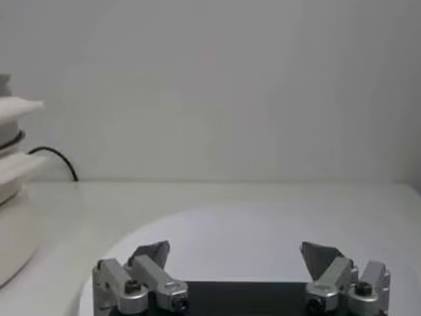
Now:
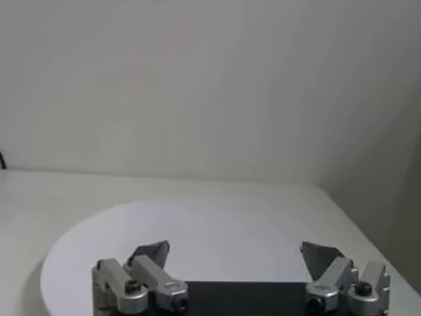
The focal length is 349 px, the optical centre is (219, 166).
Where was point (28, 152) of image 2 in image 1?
[94, 163]
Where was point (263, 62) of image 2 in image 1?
[326, 44]
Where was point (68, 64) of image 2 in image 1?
[123, 72]
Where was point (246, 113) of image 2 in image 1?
[310, 103]
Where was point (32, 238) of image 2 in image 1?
[89, 249]
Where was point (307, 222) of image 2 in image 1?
[391, 225]
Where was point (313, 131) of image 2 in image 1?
[393, 117]
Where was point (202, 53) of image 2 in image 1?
[256, 43]
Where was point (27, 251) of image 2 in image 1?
[82, 263]
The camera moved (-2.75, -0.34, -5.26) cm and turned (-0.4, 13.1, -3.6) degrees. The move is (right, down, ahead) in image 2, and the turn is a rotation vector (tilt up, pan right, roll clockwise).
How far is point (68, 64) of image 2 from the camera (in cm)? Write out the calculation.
Match in image 1: (123, 72)
Lens distortion: small
Corrected for the turn = (123, 72) rotated by (0.4, -13.1, 3.6) degrees = (37, 51)
Shift in x = 37 - 68 = -31 px
Pixels from centre = 37 - 219 = -182 px
Depth = (focal length * move right - pixels from centre * move ahead) / shift = (349 * (-2.75) - (-182) * (-5.26)) / (-31) = (-959.75 - 957.32) / (-31) = -1917.07 / (-31) = 61.8 cm
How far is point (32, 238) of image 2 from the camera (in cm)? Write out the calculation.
Match in image 1: (89, 249)
Lens distortion: small
Corrected for the turn = (89, 249) rotated by (0.4, -13.1, 3.6) degrees = (-18, 245)
Shift in x = -18 - 32 = -50 px
Pixels from centre = -18 - 219 = -237 px
Depth = (focal length * move right - pixels from centre * move ahead) / shift = (349 * (-2.75) - (-237) * (-5.26)) / (-50) = (-959.75 - 1246.62) / (-50) = -2206.37 / (-50) = 44.1 cm
